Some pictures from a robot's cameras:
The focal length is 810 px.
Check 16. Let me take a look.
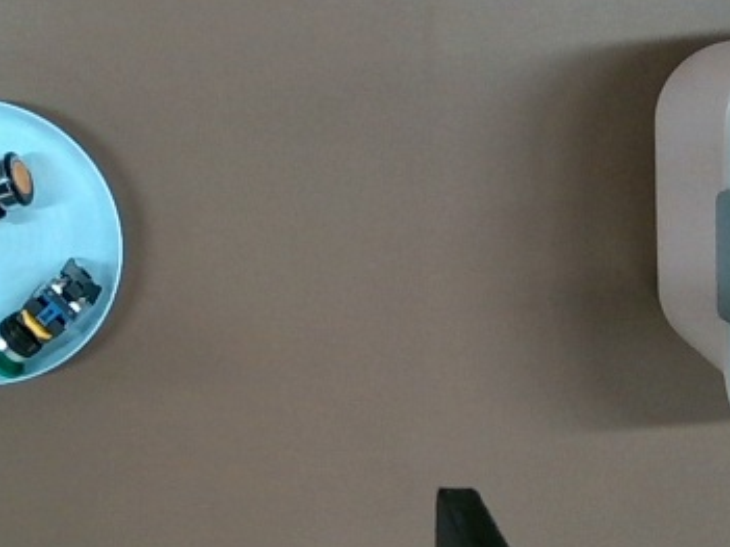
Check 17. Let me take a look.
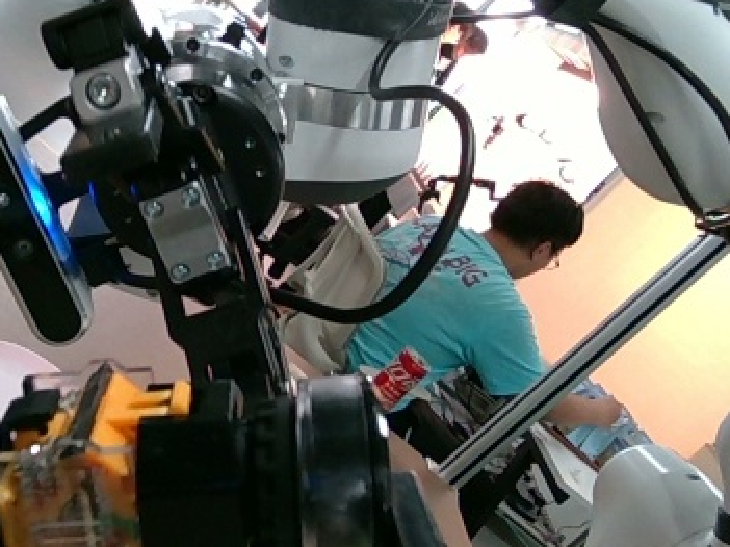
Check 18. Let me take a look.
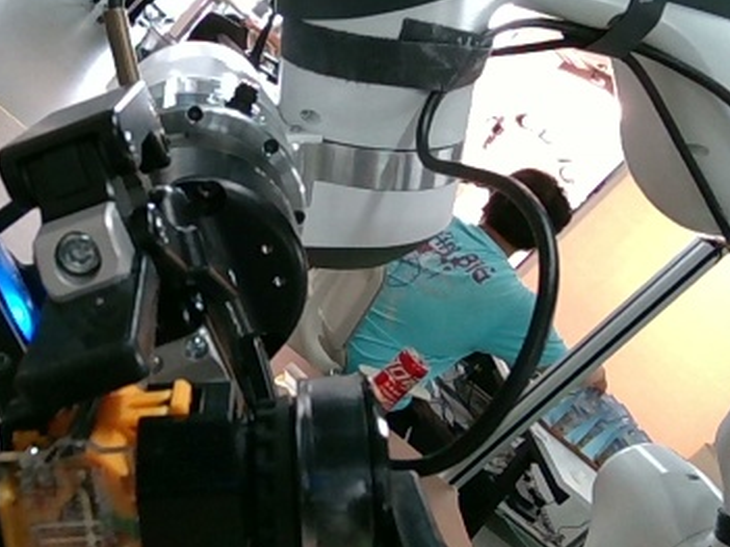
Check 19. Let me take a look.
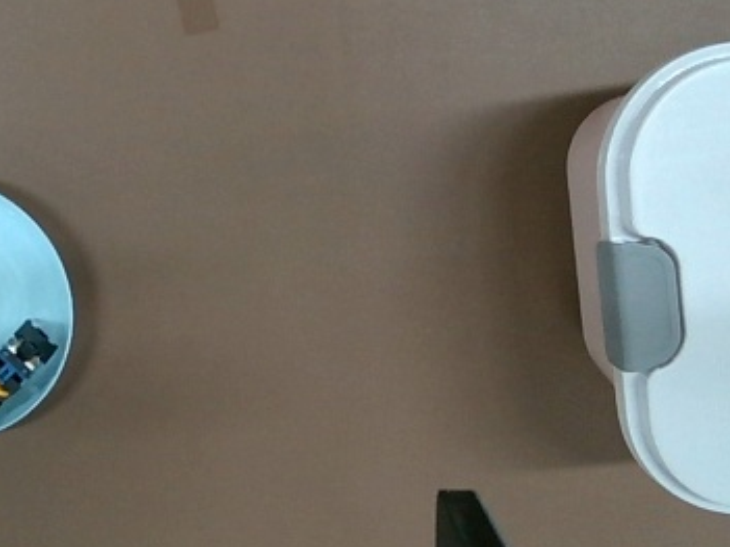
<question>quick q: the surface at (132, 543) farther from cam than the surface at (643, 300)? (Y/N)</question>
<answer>Y</answer>
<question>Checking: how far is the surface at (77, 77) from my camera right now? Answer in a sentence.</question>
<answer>The camera's distance to the surface at (77, 77) comes out to 52cm.</answer>
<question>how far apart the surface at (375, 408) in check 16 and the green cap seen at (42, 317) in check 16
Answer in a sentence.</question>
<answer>Taking depth into account, the surface at (375, 408) in check 16 and the green cap seen at (42, 317) in check 16 are 23cm apart.</answer>
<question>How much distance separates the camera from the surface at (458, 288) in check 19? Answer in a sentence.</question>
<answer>The surface at (458, 288) in check 19 sits 57cm from the camera.</answer>
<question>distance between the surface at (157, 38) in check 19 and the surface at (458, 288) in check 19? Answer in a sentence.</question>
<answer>The Euclidean distance from the surface at (157, 38) in check 19 to the surface at (458, 288) in check 19 measures 26cm.</answer>
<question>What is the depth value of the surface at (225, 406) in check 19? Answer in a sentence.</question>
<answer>Along the camera's viewing axis, the surface at (225, 406) in check 19 is 57cm out.</answer>
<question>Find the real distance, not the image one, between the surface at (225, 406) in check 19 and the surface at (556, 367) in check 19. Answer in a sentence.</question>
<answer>The real-world distance between the surface at (225, 406) in check 19 and the surface at (556, 367) in check 19 is approximately 23cm.</answer>
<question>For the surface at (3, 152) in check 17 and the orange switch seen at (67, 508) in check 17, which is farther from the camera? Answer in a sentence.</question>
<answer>Out of the surface at (3, 152) in check 17 and the orange switch seen at (67, 508) in check 17, the one further from the camera is the surface at (3, 152) in check 17.</answer>
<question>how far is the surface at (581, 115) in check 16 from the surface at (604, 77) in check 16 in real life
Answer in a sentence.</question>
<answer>From the surface at (604, 77) in check 16 to the surface at (581, 115) in check 16 it is 3cm.</answer>
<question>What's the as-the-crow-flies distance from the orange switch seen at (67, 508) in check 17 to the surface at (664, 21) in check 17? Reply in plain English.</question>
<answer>Straight-line distance, the orange switch seen at (67, 508) in check 17 to the surface at (664, 21) in check 17: 41cm.</answer>
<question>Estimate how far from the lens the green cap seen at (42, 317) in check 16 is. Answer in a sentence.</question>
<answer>The camera sees the green cap seen at (42, 317) in check 16 at a depth of 48cm.</answer>
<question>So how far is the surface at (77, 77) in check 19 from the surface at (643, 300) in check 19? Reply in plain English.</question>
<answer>Straight-line distance, the surface at (77, 77) in check 19 to the surface at (643, 300) in check 19: 37cm.</answer>
